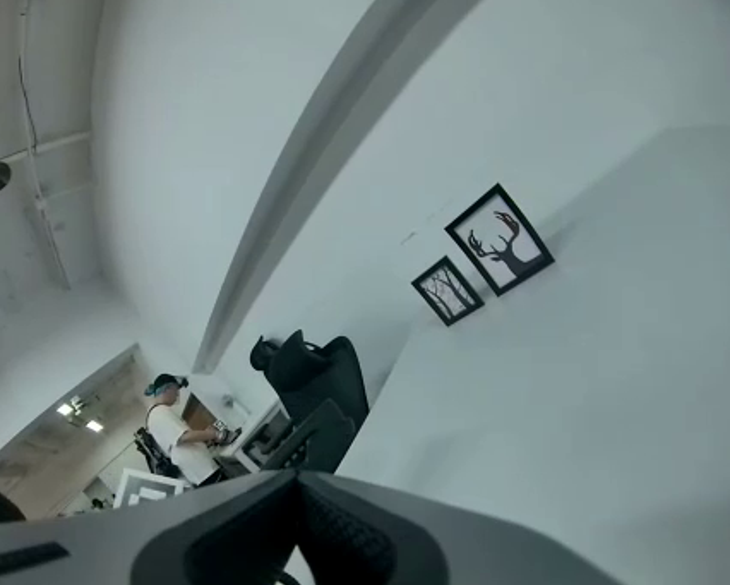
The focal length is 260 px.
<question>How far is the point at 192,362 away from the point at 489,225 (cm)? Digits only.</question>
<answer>239.6</answer>
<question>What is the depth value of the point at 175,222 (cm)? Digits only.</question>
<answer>120.6</answer>
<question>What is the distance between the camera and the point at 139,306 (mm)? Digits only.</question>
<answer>1980</answer>
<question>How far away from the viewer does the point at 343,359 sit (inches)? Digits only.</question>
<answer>31.5</answer>
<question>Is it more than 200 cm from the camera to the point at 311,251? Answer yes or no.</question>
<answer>No</answer>
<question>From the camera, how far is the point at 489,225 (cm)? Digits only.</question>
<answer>55.5</answer>
